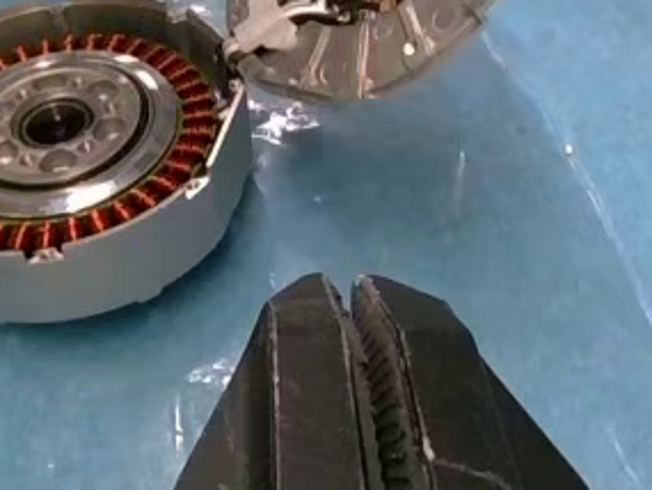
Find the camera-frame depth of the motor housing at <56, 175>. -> Its depth is about 19.9cm.
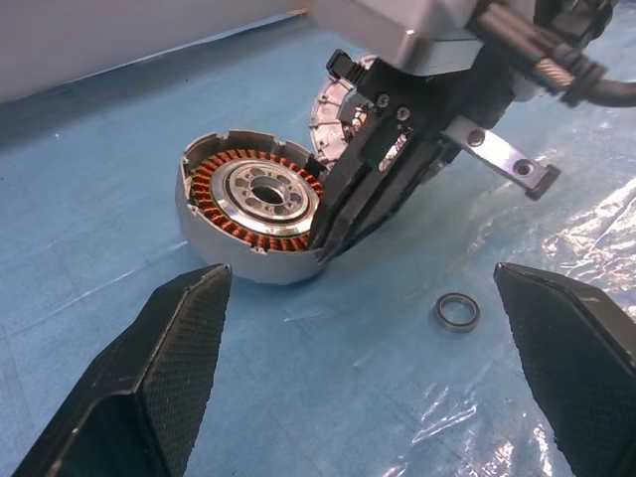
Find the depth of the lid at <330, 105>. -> Its depth is about 21.4cm.
